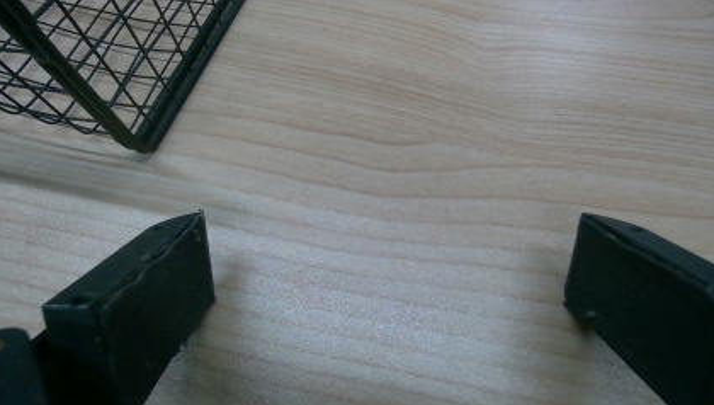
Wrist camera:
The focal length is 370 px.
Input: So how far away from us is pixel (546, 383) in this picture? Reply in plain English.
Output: Somewhere near 86 millimetres.
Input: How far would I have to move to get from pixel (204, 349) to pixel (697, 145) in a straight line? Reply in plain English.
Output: Somewhere around 156 millimetres.
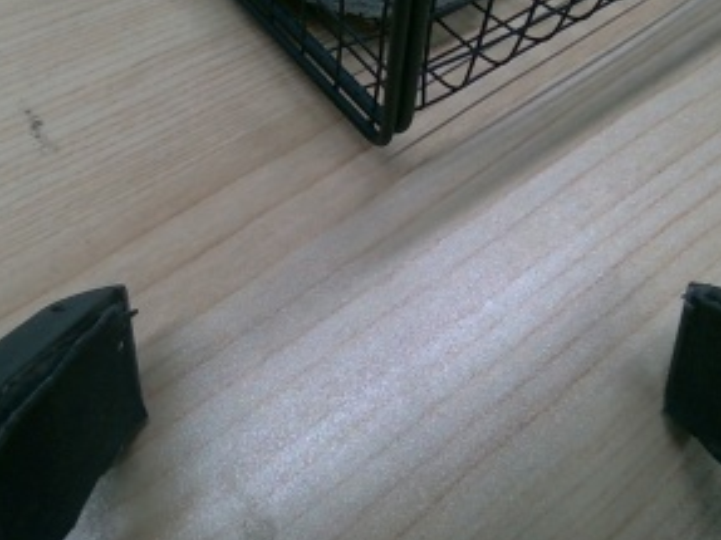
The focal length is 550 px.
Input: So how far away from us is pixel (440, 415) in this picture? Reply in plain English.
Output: Somewhere near 97 millimetres.
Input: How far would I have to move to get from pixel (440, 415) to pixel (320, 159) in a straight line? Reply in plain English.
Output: Somewhere around 61 millimetres.
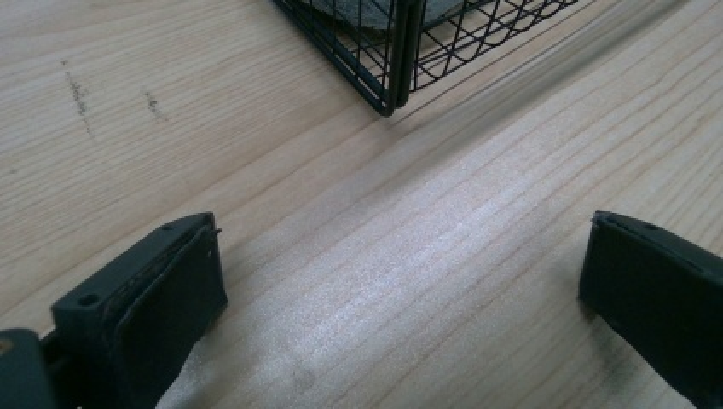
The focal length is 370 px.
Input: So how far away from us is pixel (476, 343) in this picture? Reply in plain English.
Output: Somewhere near 91 millimetres.
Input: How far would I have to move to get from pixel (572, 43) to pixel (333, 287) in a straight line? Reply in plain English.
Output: Somewhere around 126 millimetres.
